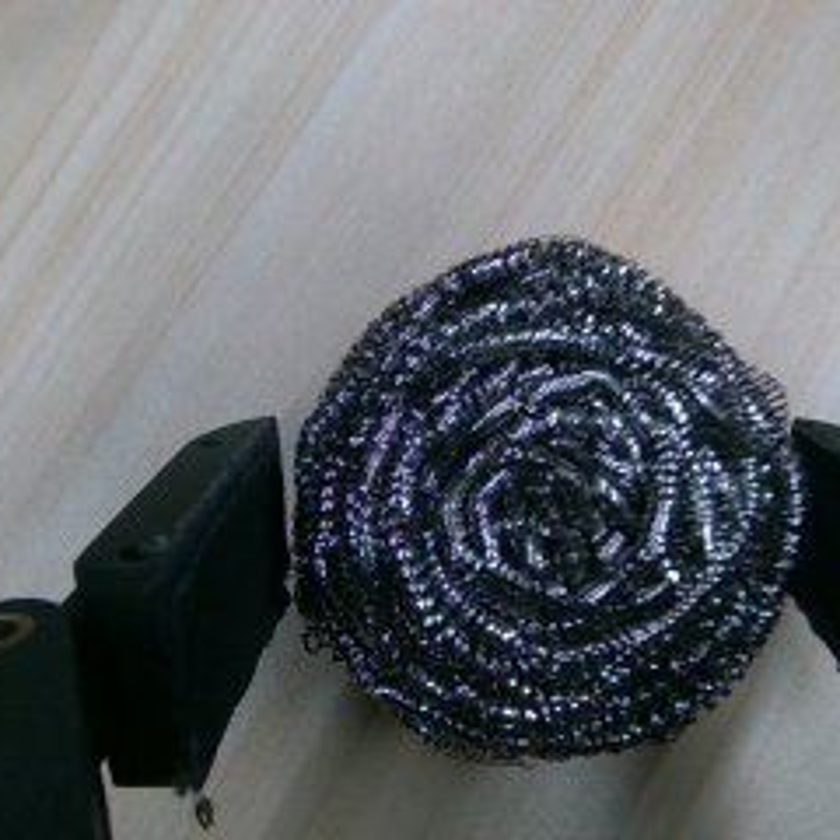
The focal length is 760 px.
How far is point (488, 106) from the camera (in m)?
0.13
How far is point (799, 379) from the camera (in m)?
0.12
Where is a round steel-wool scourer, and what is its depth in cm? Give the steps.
Location: (551, 477)
Edge pixels: (354, 349), (737, 682)
Size in pixels = sqrt((737 - 354)^2 + (682 - 349)^2) = 508 px
Physical size: about 5.5 cm
Depth = focal length * physical size / size in pixels = 760 * 5.5 / 508 = 8.2 cm
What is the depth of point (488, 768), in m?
0.11
